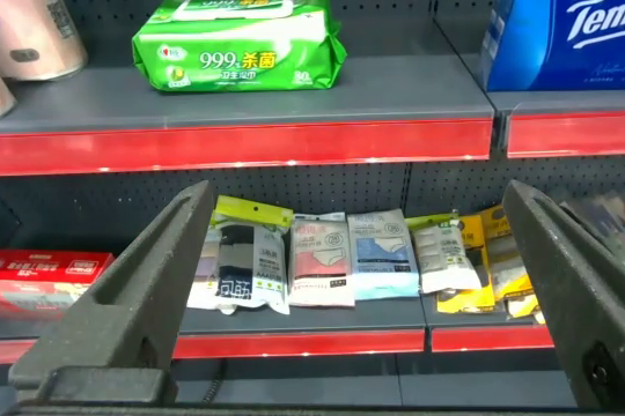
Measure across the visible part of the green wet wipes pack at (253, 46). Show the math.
Real size ≈ 20.4 cm
Opposite edges: (132, 46), (344, 46)
Size in pixels = 344 - 132 = 212 px
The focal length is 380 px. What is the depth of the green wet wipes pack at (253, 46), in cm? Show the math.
Distance from the camera = focal length * real size / size in pixels = 380 * 20.4 / 212 = 36.6 cm
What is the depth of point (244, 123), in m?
0.354
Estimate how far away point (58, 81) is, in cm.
44.7
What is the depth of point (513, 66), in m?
0.366
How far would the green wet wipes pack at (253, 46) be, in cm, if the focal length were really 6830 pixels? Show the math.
Distance from the camera = focal length * real size / size in pixels = 6830 * 20.4 / 212 = 657.2 cm
